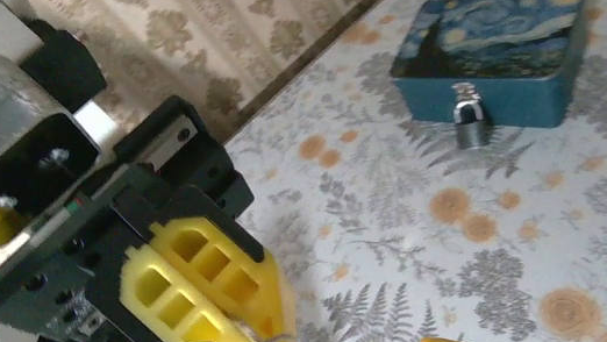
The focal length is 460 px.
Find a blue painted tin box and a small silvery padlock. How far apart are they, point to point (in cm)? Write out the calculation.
Blue painted tin box: at (512, 42), depth ≈ 43.8 cm
Small silvery padlock: at (470, 129), depth ≈ 47.0 cm
Difference across the image ≈ 8.7 cm
Depth difference = 47.0 - 43.8 = 3.2 cm
Straight-line distance = sqrt(difference across the image^2 + depth difference^2) = sqrt(8.7^2 + 3.2^2) = 9.3 cm
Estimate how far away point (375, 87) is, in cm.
61.4
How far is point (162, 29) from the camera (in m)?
0.658
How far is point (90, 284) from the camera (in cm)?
14.9
